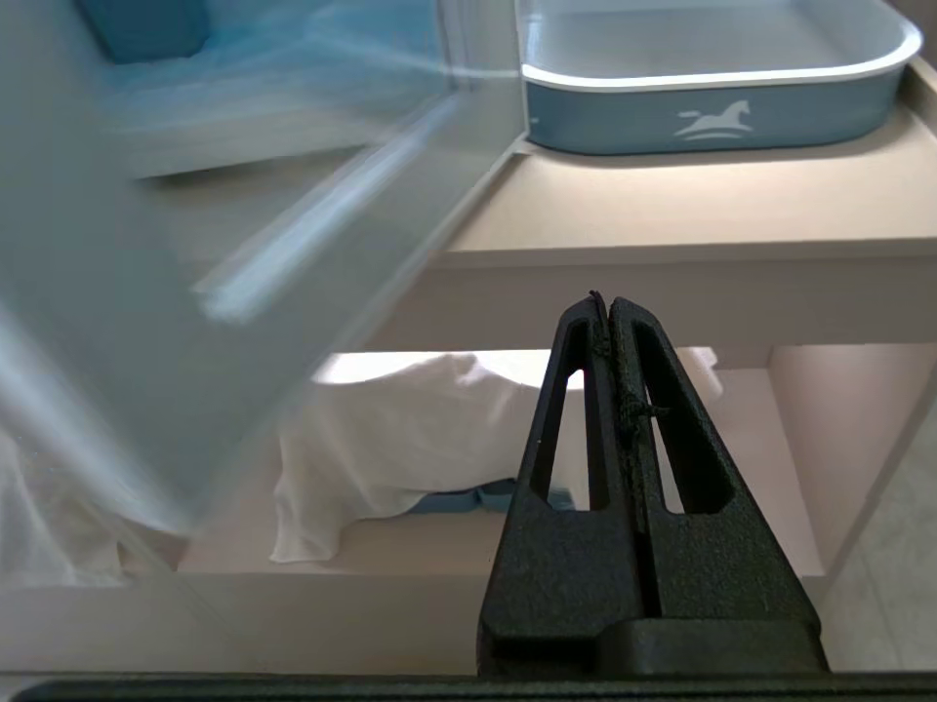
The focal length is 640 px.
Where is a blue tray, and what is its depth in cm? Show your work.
Pixel: (709, 98)
Edges: (522, 77), (901, 77)
Apparent size = 901 − 522 = 379 px
Real size ≈ 29.4 cm
Depth = focal length × real size / apparent size = 640 × 29.4 / 379 = 49.6 cm
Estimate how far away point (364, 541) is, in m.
0.825
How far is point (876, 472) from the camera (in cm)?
62.5
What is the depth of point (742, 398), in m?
0.975
